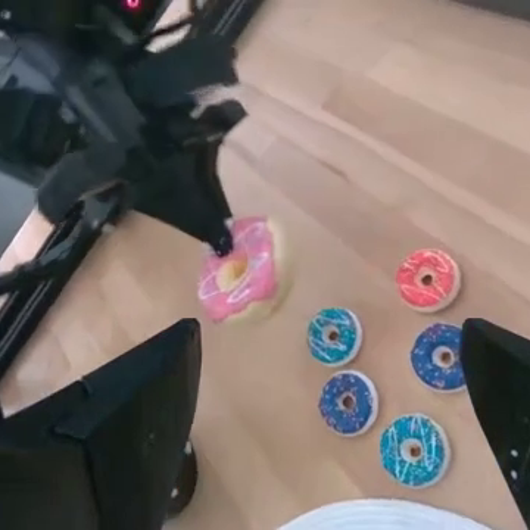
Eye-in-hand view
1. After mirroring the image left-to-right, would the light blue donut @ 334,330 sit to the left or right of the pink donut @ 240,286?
Left.
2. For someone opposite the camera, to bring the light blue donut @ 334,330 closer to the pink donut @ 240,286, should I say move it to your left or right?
Right.
